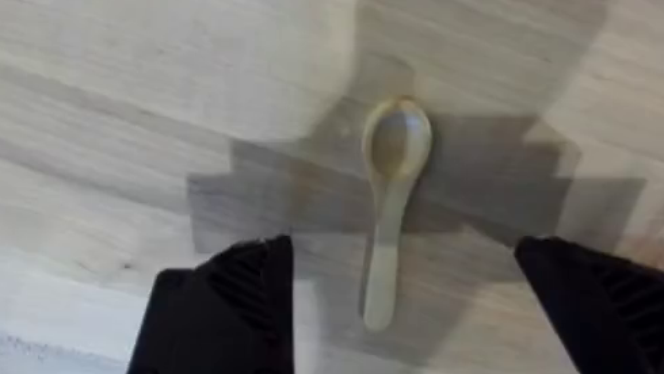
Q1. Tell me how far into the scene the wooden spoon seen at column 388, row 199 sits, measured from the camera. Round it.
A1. 20cm

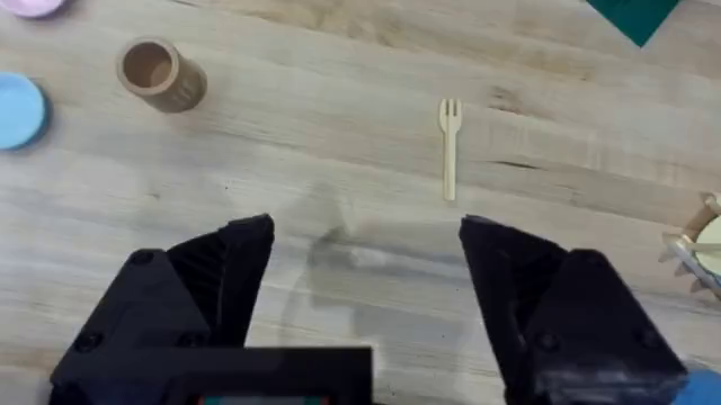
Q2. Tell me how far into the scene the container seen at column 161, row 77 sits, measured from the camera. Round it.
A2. 42cm

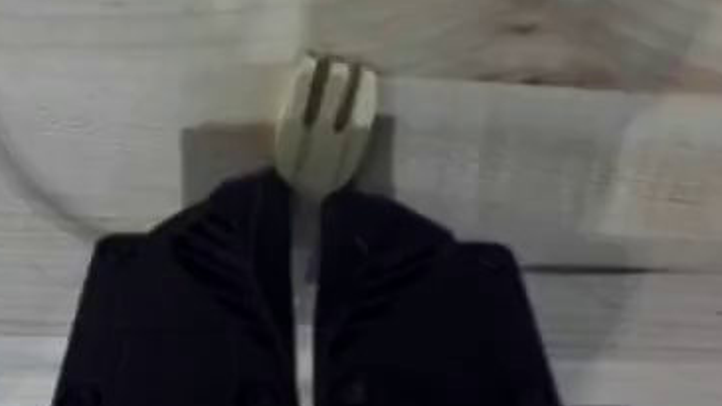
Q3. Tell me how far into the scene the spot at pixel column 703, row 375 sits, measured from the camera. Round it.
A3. 25cm

